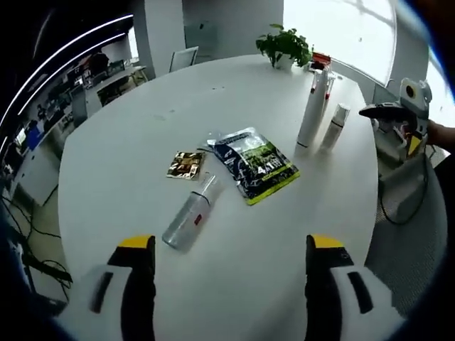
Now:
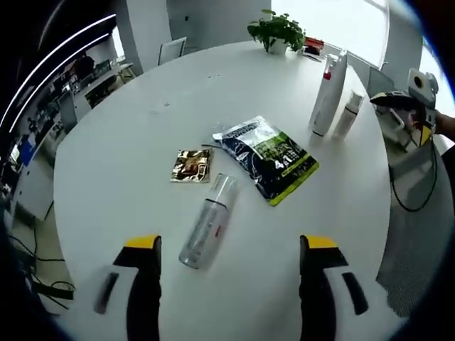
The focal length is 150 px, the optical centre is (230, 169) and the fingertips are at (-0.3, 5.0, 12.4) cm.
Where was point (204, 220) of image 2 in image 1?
[187, 208]
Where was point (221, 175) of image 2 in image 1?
[207, 174]
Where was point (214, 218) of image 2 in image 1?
[195, 207]
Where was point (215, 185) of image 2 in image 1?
[201, 182]
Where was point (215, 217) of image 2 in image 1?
[197, 206]
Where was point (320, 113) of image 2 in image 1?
[304, 125]
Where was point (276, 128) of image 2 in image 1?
[265, 138]
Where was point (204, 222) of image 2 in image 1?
[187, 210]
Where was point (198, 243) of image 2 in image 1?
[180, 227]
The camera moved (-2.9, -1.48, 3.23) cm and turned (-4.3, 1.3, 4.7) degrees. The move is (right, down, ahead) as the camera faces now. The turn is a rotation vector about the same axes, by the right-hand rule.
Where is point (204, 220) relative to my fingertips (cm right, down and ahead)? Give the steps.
Match in image 1: (187, 208)
Lens distortion: small
With the camera's turn undone = (187, 208) rotated by (4.3, -1.3, -4.7) degrees = (187, 200)
Disparity in y = 200 - 220 = -20 px
Pixels from centre = 200 - 169 = 31 px
Depth = (focal length * move down - pixels from centre * move ahead) / disparity = (150 * (-1.48) - 31 * 3.23) / (-20) = (-222 - 100.13) / (-20) = -322.13 / (-20) = 16.1 cm
Right of the camera ≈ -2.9 cm
Down from the camera ≈ 5.7 cm
Offset = (right, down, depth) - fingertips = (-2.9, 5.7, 16.1) - (-0.3, 5.0, 12.4) = (-2.6, 0.7, 3.7) cm
Would the fingertips close on that exact spot? no
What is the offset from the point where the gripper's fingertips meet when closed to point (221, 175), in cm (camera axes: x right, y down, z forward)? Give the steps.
Match in image 1: (207, 174)
Lens distortion: small
With the camera's turn undone = (207, 174) rotated by (4.3, -1.3, -4.7) degrees = (204, 165)
Disparity in x = 204 - 221 = -17 px
Pixels from centre = 204 - 230 = -26 px
Depth = (focal length * move right - pixels from centre * move ahead) / disparity = (150 * (-2.9) - (-26) * 3.23) / (-17) = (-435 - (-83.98)) / (-17) = -351.02 / (-17) = 20.6 cm
Right of the camera = (x - centre x) * depth / focal length = (221 - 230) * 20.6 / 150 = -1.2 cm
Down from the camera = (y - centre y) * depth / focal length = (175 - 169) * 20.6 / 150 = 0.8 cm
Offset = (right, down, depth) - fingertips = (-1.2, 0.8, 20.6) - (-0.3, 5.0, 12.4) = (-0.9, -4.2, 8.2) cm
Would the fingertips close on that exact spot? no
